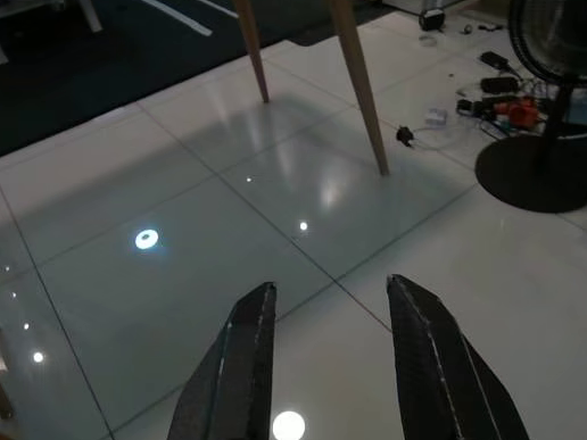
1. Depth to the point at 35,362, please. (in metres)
1.011 m
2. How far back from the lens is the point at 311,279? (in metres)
1.110 m
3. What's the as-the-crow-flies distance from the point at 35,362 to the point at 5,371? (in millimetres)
65 mm
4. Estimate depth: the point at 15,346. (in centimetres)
104.7 cm
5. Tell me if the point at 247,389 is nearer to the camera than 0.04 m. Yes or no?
No
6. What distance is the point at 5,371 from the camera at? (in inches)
39.4 in
